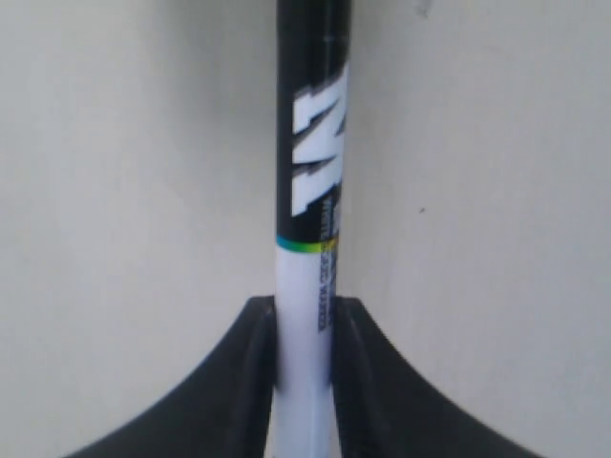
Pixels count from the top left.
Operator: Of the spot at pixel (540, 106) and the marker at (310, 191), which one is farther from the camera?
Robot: The spot at pixel (540, 106) lies farther out.
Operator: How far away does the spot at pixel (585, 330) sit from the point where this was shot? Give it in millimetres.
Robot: Maybe 150 mm.
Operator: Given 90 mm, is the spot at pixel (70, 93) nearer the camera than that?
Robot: no
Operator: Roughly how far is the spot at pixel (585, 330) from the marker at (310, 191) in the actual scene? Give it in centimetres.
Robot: Roughly 11.5 cm.
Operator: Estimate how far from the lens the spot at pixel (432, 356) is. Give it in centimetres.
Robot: That's 16.5 cm.
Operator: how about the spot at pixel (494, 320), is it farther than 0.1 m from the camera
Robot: yes
